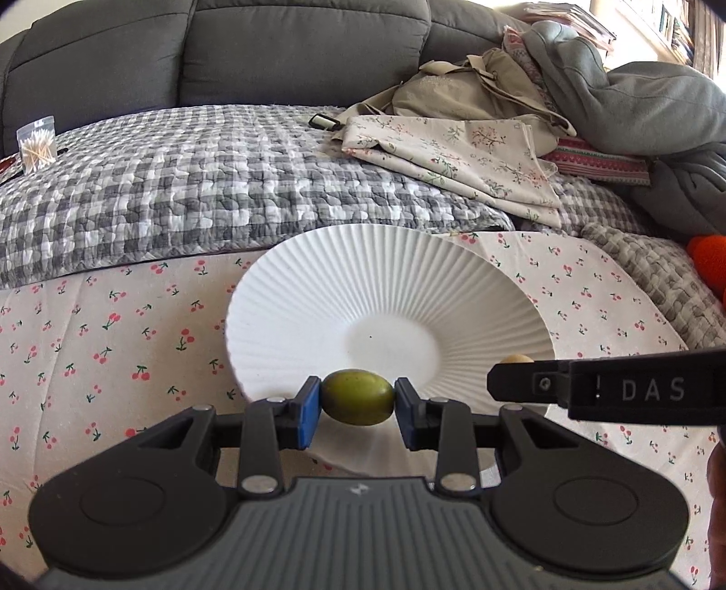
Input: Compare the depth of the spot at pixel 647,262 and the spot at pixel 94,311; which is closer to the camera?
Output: The spot at pixel 94,311.
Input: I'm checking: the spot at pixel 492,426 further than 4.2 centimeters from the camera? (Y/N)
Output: Y.
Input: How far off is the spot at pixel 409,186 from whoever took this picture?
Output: Around 35.3 centimeters.
